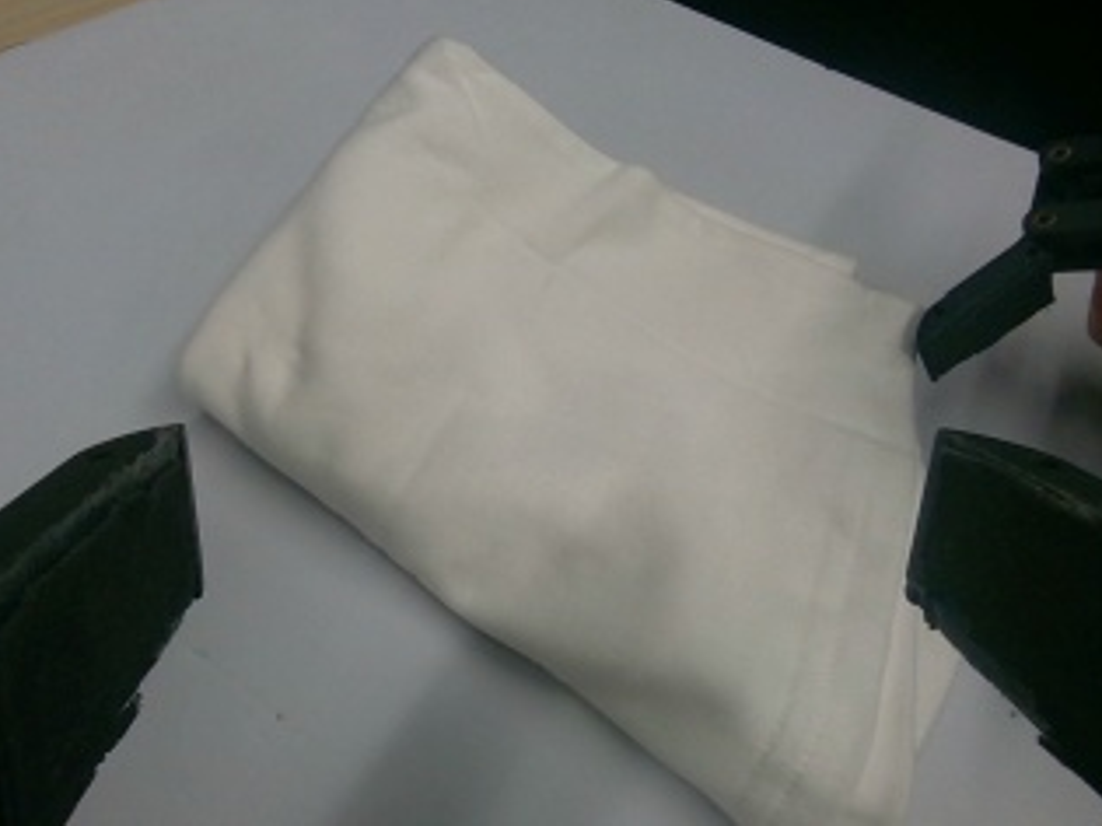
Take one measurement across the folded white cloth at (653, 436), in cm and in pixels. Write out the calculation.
True size ≈ 19.7 cm
Endpoints: (315, 181), (949, 659)
Apparent size = √((949 - 315)² + (659 - 181)²) = 794 px
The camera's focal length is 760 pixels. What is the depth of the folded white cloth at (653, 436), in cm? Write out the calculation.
Depth = focal length × true size / apparent size = 760 × 19.7 / 794 = 18.9 cm
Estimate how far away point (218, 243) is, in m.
0.24
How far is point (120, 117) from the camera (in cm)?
27.2
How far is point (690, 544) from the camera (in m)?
0.16
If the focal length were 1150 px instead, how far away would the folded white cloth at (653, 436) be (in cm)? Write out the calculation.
Depth = focal length × true size / apparent size = 1150 × 19.7 / 794 = 28.5 cm
